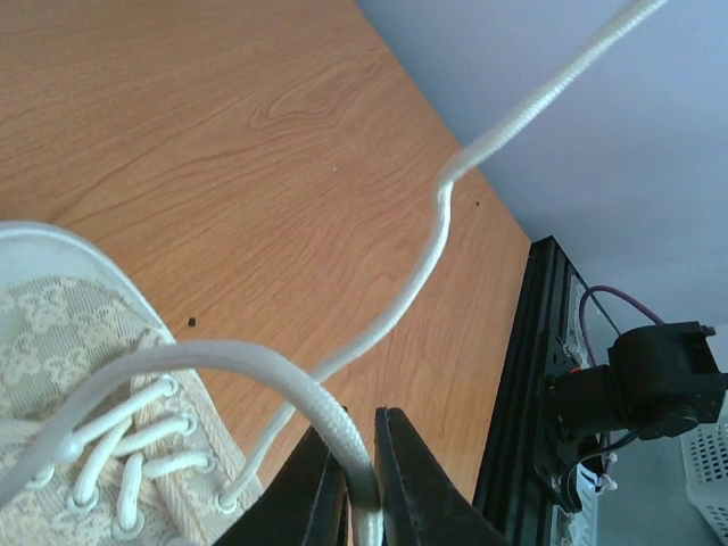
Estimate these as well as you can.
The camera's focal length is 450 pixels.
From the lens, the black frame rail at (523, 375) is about 17.9 in away.
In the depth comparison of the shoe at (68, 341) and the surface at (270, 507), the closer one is the surface at (270, 507).
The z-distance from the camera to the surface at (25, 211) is 8.1 in.
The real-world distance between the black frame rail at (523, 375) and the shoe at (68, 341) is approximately 16.1 in.
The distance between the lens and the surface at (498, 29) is 22.5 in.
